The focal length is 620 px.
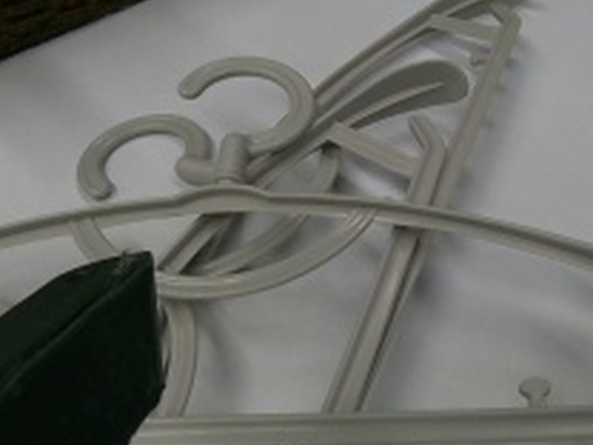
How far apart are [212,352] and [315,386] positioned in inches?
1.76

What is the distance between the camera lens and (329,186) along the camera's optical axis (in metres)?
0.30

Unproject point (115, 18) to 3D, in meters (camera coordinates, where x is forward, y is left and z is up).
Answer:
(0.421, 0.113, 0.131)

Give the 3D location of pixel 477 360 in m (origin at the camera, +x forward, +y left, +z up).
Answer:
(0.234, -0.071, -0.054)

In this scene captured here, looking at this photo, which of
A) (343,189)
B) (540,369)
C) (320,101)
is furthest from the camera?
(320,101)

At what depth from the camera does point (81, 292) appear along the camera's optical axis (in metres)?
0.08

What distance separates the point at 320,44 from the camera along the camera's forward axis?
380 millimetres

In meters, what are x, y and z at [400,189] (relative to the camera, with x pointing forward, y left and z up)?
(0.295, -0.051, 0.016)

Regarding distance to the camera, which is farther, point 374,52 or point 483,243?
point 374,52

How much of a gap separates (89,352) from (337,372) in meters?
0.17

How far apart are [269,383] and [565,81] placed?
233 mm

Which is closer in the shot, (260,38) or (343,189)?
(343,189)

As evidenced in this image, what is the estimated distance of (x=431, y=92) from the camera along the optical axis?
33.3 cm

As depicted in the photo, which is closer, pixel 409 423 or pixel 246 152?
pixel 409 423

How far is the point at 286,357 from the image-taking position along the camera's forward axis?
0.814 ft

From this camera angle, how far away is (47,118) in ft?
1.19

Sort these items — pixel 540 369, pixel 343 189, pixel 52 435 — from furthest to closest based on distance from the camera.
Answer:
pixel 343 189 > pixel 540 369 > pixel 52 435

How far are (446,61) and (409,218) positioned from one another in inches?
5.07

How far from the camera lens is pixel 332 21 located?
393mm

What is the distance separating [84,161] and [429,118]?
178 millimetres

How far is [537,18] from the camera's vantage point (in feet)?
1.22

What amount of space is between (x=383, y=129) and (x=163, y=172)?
0.11 meters

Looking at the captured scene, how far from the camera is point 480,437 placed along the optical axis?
0.647 feet
